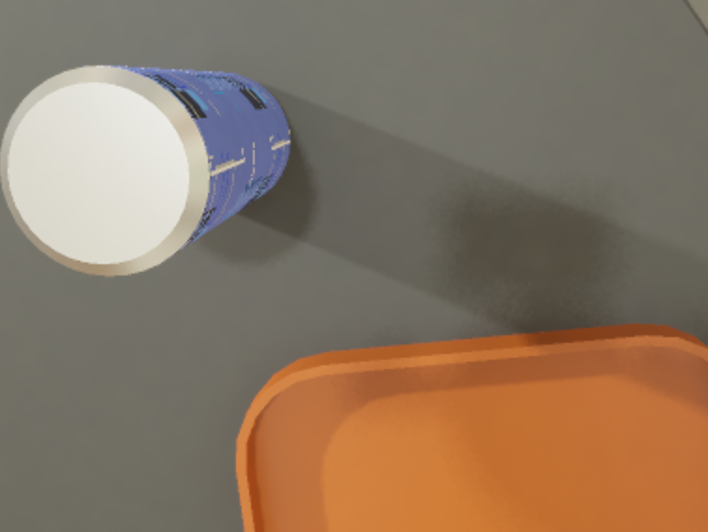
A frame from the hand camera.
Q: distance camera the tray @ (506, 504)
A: 363 mm
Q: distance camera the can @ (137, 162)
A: 211 mm
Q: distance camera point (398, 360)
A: 339 mm
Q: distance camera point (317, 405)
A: 361 mm
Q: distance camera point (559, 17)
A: 322 mm
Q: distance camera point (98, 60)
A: 341 mm
